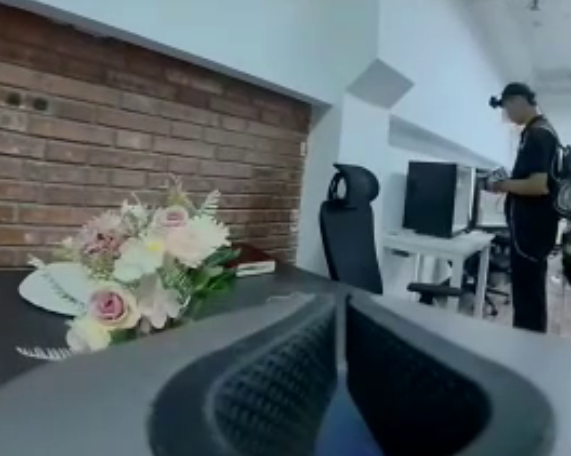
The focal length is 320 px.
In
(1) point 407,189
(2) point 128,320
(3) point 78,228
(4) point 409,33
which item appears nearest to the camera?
(2) point 128,320

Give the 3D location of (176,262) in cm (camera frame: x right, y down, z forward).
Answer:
(-9.9, 3.3, 30.4)

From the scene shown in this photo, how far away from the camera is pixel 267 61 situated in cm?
106.9

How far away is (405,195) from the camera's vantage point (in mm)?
2119

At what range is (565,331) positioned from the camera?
2.089 meters

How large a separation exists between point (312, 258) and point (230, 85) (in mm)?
846

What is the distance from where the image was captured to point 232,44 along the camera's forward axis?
95.9 cm

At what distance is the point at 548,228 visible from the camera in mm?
1479

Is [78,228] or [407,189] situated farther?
[407,189]

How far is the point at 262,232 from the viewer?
143.4 centimetres

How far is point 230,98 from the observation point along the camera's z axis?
1173 mm

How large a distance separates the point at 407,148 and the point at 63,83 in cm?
208.7

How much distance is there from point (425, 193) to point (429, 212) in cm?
13.1

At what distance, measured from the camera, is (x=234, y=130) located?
4.021ft

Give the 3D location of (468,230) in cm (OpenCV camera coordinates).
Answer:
(129.4, 7.1, 216.3)

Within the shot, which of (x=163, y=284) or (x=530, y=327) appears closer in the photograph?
(x=163, y=284)

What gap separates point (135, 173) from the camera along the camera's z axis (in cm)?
101.6

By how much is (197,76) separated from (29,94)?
0.547m

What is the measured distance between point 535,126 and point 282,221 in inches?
59.02

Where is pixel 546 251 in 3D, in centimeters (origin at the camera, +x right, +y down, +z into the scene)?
(140.2, 21.7, 151.0)

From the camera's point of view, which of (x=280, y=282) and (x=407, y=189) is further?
(x=407, y=189)

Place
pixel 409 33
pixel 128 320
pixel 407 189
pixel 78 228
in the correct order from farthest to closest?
pixel 407 189 → pixel 409 33 → pixel 78 228 → pixel 128 320

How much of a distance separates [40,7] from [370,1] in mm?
1251
